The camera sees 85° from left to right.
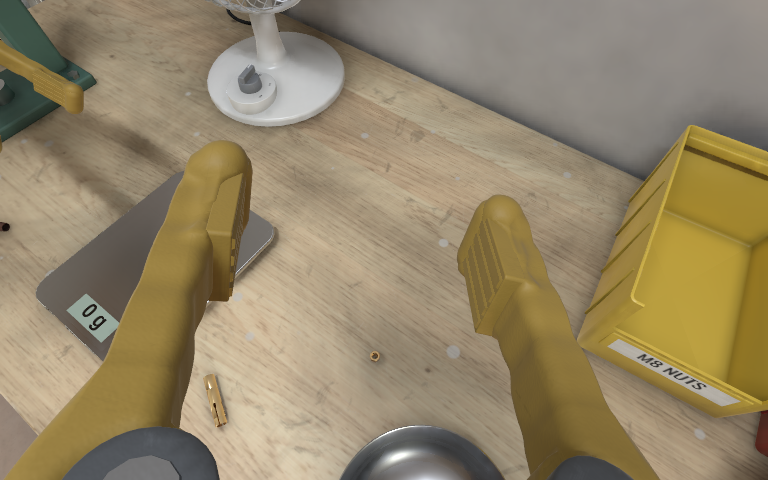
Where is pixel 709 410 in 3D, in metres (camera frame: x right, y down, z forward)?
(0.312, 0.163, 0.406)

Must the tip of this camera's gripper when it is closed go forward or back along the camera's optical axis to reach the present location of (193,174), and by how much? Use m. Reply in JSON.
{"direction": "back", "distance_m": 0.027}

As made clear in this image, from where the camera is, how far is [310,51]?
660 mm

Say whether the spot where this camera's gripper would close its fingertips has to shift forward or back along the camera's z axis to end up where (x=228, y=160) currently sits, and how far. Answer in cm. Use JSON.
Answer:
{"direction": "back", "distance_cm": 2.3}

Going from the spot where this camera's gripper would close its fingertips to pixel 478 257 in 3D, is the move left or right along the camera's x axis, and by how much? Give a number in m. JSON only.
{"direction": "right", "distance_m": 0.035}

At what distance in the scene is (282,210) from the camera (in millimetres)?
538

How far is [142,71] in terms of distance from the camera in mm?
676

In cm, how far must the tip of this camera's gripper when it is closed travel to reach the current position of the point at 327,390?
33.5

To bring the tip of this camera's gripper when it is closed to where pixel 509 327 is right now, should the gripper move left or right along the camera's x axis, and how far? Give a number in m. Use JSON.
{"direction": "right", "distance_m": 0.038}

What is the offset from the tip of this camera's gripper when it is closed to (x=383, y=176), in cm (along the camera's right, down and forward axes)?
(0.6, -7.6, 43.2)

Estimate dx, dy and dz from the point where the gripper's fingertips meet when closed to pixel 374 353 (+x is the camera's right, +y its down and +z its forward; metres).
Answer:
(-0.003, 0.125, 0.299)

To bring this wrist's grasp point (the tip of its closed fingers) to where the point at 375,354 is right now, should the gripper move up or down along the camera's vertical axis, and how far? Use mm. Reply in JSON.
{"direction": "down", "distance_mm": 127}

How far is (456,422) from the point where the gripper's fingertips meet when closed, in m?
0.341

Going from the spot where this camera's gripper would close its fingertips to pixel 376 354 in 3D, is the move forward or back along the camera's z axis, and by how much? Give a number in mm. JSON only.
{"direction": "forward", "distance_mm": 300}

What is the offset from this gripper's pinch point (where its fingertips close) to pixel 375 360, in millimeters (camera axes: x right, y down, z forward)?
(-2, 131, 294)

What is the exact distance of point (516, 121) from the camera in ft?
2.053

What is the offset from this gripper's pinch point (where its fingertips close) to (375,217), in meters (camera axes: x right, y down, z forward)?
(-0.004, -0.019, 0.398)
